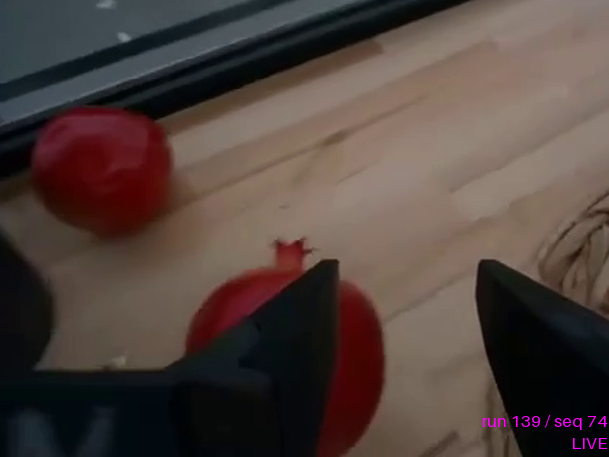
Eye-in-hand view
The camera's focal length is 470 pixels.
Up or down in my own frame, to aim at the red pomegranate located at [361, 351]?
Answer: Camera frame says down.
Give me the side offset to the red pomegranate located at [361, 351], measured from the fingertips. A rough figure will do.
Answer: Probably 14 mm to the left.
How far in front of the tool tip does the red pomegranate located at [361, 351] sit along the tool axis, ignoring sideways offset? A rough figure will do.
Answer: It's 44 mm.
